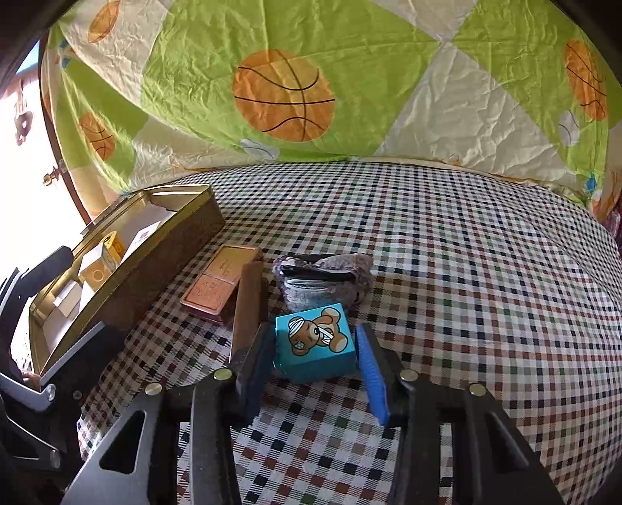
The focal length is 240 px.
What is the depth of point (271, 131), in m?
0.325
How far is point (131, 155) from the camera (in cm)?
39.4
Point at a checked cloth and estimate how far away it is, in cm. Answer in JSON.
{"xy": [497, 282], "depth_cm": 15.8}
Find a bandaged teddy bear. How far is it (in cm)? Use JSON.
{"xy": [322, 332], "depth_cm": 11.2}
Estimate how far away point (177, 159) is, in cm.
41.0
